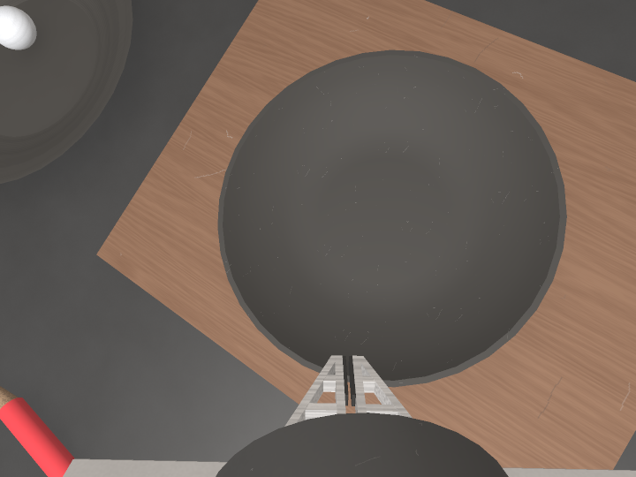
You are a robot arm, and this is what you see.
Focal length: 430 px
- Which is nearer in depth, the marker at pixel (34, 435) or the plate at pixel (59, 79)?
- The marker
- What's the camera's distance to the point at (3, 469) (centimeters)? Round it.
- Around 28 centimeters
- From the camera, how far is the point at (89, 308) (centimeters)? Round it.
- Around 29 centimeters
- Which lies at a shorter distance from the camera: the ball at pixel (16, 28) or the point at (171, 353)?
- The point at (171, 353)
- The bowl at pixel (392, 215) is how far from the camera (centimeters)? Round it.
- Around 25 centimeters
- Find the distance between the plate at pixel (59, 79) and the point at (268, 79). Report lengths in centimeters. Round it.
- Around 16 centimeters
